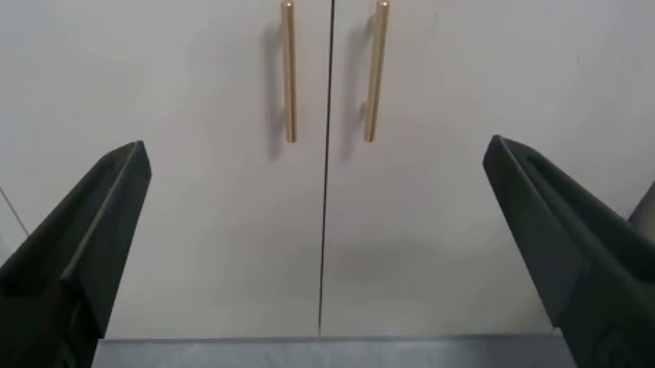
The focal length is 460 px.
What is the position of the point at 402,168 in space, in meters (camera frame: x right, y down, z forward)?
(0.086, -0.018, 0.548)

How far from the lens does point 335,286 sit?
0.72 m

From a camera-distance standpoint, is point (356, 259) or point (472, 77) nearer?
point (472, 77)

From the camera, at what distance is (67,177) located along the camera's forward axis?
502 millimetres

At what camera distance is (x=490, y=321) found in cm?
84.1

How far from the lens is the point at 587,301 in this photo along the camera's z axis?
0.09 metres

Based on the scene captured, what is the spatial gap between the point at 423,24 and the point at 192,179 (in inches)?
11.83

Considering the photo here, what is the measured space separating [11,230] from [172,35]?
365 mm

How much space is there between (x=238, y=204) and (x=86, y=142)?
190 mm

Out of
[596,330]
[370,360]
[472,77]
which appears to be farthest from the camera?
[370,360]

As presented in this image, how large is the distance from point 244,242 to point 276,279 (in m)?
0.10

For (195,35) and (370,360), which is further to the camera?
(370,360)

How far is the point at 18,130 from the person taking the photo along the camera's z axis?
44.9 centimetres

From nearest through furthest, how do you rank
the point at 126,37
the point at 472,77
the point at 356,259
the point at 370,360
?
the point at 126,37
the point at 472,77
the point at 356,259
the point at 370,360

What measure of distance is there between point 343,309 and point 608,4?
55.6cm

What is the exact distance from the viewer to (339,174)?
544 millimetres

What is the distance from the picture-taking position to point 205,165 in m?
0.51

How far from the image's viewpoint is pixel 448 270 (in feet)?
2.34

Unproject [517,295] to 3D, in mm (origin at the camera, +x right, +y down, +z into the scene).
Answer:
(309, 185, 787)

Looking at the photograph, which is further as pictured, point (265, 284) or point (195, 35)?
point (265, 284)

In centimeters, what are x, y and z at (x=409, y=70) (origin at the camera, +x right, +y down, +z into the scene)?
(7.8, -11.0, 45.3)

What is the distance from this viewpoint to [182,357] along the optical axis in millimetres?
886

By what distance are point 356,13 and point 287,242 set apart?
0.33 meters
